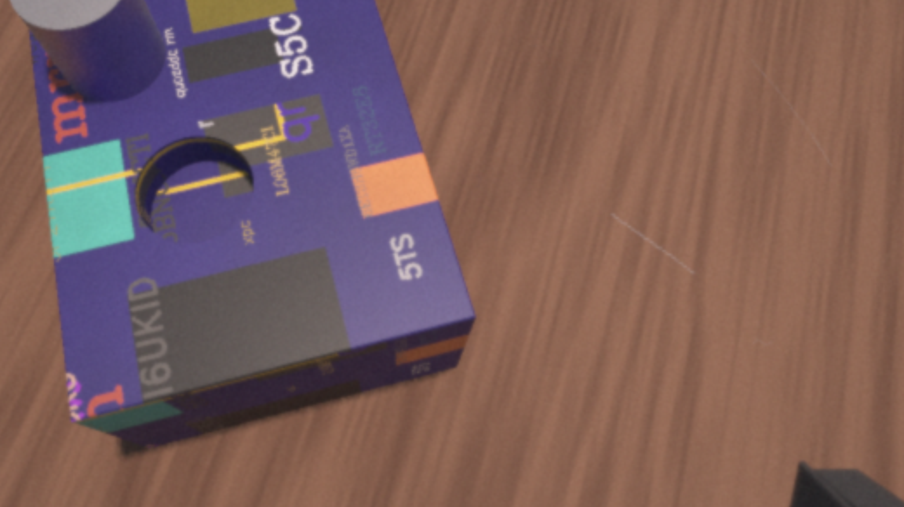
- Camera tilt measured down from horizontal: 68 degrees
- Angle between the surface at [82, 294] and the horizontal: 0 degrees
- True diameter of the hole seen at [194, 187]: 4 centimetres
